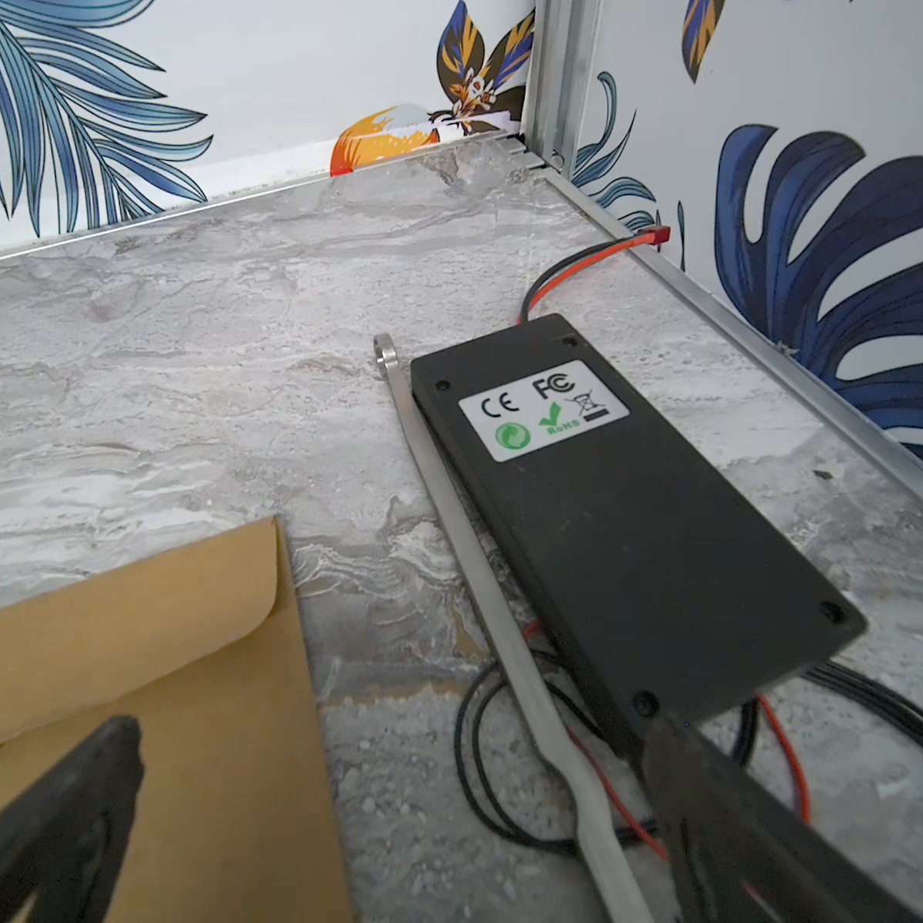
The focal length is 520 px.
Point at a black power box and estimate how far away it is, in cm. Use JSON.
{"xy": [683, 607], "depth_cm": 14.1}
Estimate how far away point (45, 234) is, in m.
0.397
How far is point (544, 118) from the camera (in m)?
0.401
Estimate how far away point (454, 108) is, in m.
0.431
